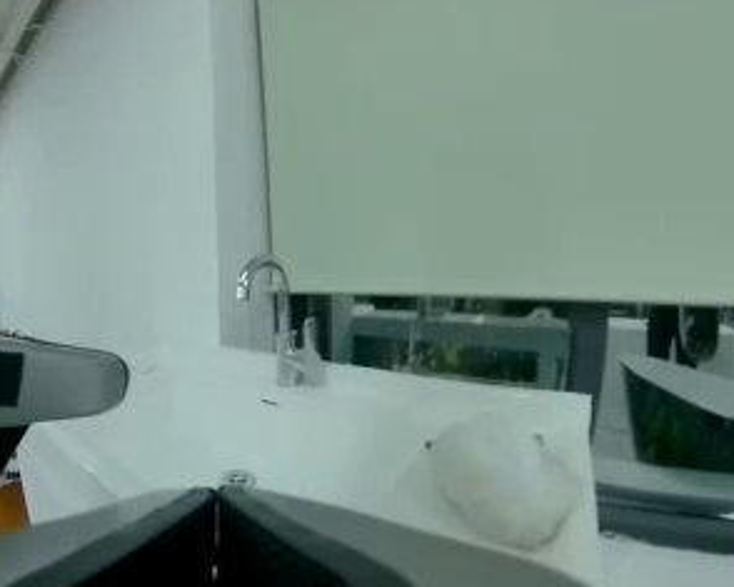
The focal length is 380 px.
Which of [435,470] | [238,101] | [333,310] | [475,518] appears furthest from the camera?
[333,310]

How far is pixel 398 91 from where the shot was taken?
863mm

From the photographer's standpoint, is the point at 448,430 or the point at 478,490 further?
the point at 448,430

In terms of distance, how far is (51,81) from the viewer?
1334 millimetres

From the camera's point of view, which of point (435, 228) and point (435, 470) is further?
point (435, 228)

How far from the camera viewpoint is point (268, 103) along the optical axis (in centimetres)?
99.7

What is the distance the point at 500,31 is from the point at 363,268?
61.9 centimetres

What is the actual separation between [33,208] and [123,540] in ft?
7.419

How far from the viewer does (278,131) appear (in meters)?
0.992

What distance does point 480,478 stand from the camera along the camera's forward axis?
39.7 cm

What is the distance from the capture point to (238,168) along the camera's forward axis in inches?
34.19

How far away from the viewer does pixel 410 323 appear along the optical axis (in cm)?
97.8

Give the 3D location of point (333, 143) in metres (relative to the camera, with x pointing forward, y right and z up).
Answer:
(0.937, -0.070, 0.378)

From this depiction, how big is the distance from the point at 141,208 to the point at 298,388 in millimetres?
842

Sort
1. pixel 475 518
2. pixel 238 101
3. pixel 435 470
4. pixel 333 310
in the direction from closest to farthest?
1. pixel 475 518
2. pixel 435 470
3. pixel 238 101
4. pixel 333 310

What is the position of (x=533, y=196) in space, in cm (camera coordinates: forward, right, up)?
(79.1, 34.3, 19.2)

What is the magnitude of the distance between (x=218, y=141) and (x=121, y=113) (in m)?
0.560

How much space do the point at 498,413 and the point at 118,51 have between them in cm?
160.1

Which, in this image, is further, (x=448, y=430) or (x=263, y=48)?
(x=263, y=48)

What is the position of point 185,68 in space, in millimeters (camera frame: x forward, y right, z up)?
(920, -482, 674)

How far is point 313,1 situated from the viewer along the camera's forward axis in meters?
0.913

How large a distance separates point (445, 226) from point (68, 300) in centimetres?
155.4

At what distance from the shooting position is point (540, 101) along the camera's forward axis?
0.763 metres
